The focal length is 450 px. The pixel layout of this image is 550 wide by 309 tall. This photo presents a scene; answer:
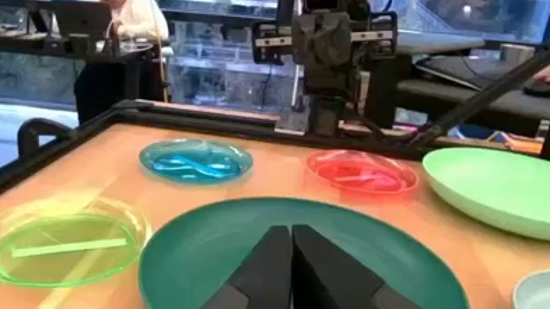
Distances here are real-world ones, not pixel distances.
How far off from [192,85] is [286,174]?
9.770 feet

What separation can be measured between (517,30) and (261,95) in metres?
1.822

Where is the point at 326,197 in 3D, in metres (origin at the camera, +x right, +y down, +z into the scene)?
(0.064, 0.055, 0.578)

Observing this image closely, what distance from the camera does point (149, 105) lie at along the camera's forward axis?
0.850m

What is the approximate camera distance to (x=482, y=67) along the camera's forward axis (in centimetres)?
118.1

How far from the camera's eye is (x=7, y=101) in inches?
133.43

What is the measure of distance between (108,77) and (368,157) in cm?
192.4

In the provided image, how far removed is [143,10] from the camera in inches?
92.30

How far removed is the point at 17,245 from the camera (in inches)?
15.74

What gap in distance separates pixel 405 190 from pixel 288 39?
9.89 inches

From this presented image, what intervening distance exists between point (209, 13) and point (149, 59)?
122.0cm

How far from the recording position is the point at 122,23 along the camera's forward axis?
223.1 cm

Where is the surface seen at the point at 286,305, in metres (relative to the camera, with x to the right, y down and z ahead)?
(0.002, 0.022, 0.066)

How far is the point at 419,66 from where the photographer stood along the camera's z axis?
112.5 cm

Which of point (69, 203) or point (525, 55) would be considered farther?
point (525, 55)

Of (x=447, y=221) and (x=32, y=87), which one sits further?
(x=32, y=87)

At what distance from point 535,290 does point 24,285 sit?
1.445 ft

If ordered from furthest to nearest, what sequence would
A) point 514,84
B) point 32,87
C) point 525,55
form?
point 32,87
point 525,55
point 514,84

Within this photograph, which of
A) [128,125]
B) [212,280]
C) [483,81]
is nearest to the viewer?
[212,280]

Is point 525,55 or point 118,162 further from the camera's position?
point 525,55

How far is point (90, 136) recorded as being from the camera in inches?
27.10

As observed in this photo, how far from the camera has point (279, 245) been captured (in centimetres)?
9.1

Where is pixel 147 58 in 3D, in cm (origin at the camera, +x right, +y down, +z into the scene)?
(-65.2, -49.2, 228.3)
